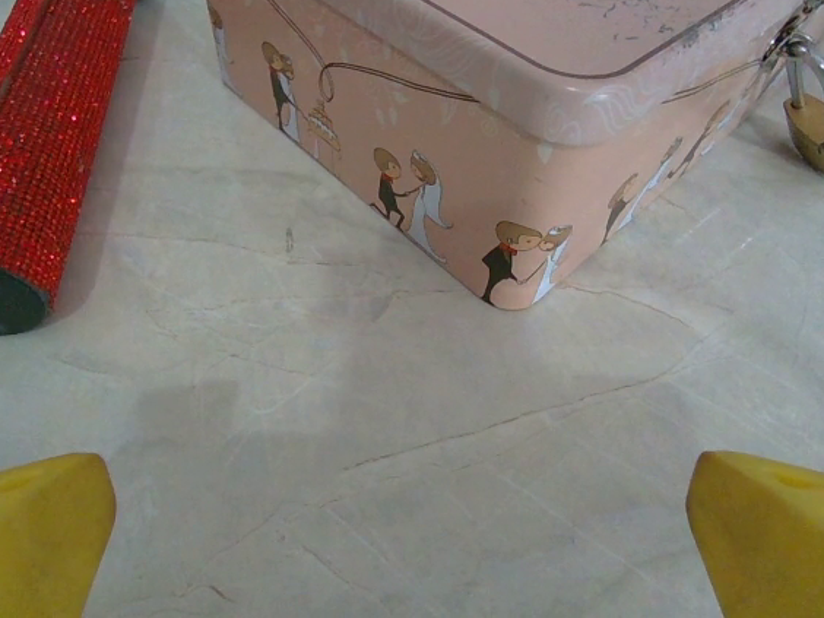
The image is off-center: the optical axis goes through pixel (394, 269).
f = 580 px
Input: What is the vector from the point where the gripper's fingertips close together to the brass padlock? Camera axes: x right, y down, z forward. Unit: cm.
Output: (16.4, -8.5, 12.5)
